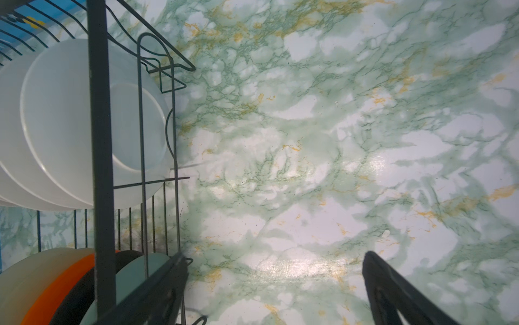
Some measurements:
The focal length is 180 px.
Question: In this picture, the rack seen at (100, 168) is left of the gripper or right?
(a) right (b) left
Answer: b

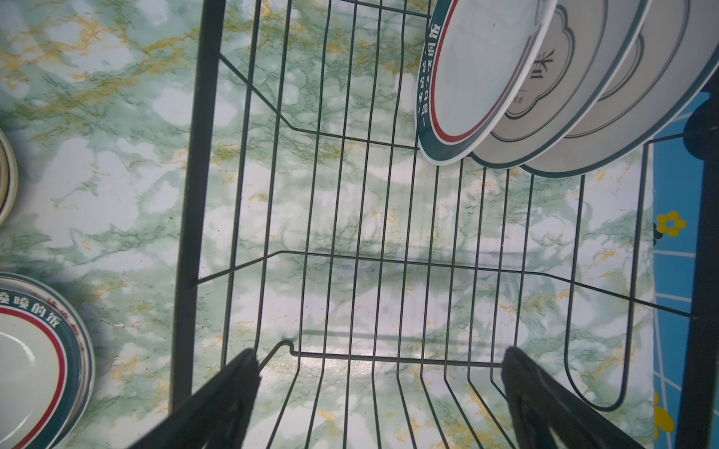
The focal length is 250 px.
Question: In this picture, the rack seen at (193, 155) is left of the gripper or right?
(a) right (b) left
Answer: b

